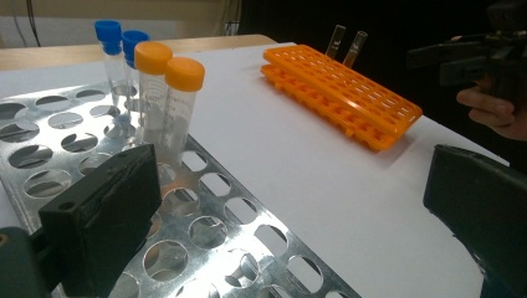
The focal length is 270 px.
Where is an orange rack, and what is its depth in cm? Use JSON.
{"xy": [372, 114], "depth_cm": 35.2}
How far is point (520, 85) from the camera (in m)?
0.312
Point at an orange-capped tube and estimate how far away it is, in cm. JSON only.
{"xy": [185, 70], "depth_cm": 14.3}
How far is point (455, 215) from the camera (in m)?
0.079
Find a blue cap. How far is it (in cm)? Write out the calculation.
Position in the image: (107, 26)
Edges: (108, 20), (108, 54)
Span in the image = 54 - 20 = 34 px
Actual span ≈ 2.1 cm
Depth = focal length × actual span / span in the image = 270 × 2.1 / 34 = 16.7 cm
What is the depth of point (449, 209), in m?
0.081
